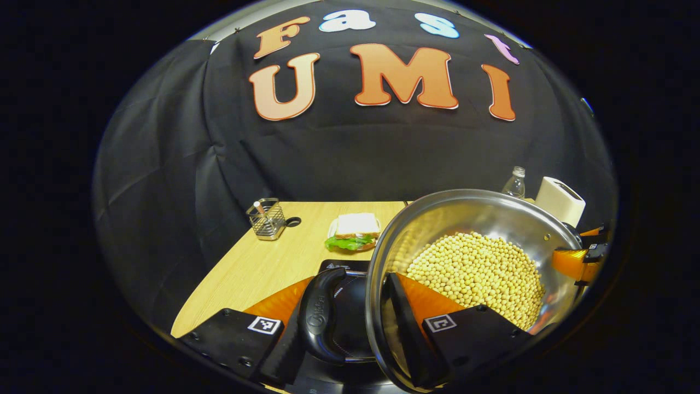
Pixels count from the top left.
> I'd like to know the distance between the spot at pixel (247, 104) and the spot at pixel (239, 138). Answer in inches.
~6.3 in
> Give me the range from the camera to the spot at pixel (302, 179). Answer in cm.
~61.5 cm
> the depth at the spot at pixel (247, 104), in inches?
~18.5 in
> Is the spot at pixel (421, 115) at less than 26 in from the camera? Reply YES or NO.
YES
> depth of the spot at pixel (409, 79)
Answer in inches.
~14.5 in
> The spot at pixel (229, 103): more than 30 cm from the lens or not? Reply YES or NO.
YES
